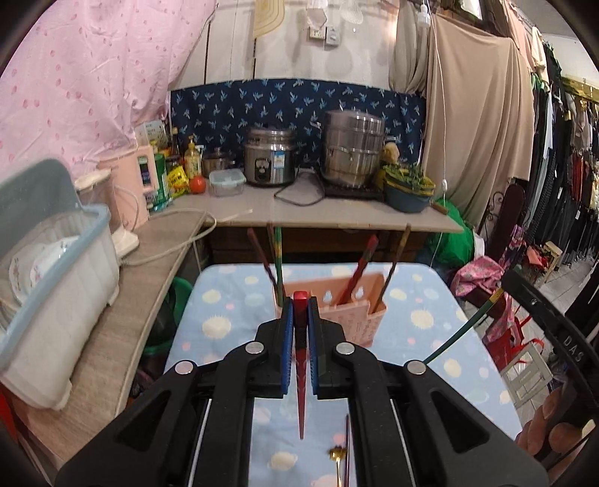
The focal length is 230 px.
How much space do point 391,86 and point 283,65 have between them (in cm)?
66.2

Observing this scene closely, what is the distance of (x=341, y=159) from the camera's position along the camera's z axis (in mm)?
891

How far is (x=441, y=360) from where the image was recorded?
36.1 cm

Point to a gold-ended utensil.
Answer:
[338, 454]

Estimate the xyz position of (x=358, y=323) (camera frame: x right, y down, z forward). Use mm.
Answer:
(94, 129, 348)

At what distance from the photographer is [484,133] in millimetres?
931

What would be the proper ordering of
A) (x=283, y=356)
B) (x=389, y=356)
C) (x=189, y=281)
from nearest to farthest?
1. (x=283, y=356)
2. (x=389, y=356)
3. (x=189, y=281)

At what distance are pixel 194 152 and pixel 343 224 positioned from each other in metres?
0.793

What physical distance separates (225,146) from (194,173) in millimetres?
286

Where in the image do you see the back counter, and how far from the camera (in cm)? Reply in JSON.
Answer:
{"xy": [337, 213], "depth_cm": 84.2}

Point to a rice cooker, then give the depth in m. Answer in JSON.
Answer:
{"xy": [270, 157], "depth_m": 0.925}

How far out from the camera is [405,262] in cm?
107.9

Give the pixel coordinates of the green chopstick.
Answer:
(465, 326)

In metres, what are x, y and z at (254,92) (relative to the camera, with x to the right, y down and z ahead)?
(-0.240, -0.783, 0.996)

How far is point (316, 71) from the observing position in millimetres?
1042

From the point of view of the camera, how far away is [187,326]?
0.423 meters

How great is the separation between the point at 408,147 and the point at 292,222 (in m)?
0.856

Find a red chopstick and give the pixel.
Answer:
[300,359]

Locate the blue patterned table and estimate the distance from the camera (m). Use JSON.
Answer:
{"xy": [232, 311], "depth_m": 0.473}

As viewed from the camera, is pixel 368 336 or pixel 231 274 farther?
pixel 231 274

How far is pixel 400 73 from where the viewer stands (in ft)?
3.263

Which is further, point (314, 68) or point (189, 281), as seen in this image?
point (314, 68)

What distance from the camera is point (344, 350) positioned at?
0.073 m
